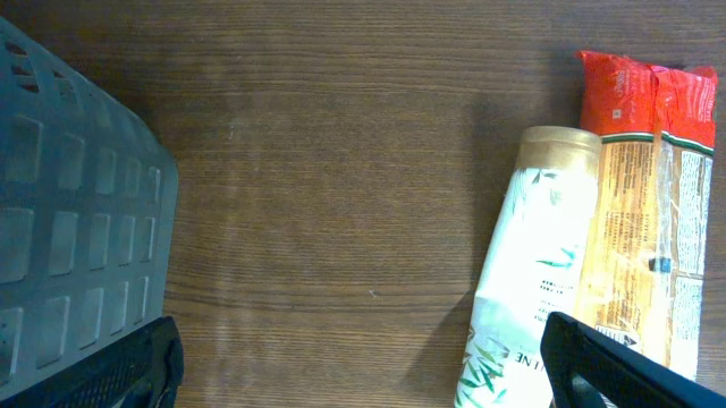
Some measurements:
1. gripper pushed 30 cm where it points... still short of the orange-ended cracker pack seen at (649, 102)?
no
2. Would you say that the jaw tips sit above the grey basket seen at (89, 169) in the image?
No.
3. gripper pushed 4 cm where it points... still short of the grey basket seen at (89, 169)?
yes
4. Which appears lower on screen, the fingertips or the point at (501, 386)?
The point at (501, 386) is lower in the image.
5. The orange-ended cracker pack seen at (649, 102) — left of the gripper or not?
no
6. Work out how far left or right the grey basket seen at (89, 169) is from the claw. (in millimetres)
It comes to 127 mm left.
